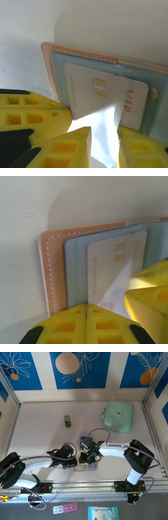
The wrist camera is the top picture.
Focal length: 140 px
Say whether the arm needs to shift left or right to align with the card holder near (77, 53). Left, that's it.
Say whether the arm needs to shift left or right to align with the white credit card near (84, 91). Left, that's it.
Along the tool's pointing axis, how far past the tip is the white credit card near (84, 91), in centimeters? 1.4 centimeters more.
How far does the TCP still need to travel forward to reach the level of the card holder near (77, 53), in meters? Around 0.020 meters forward.
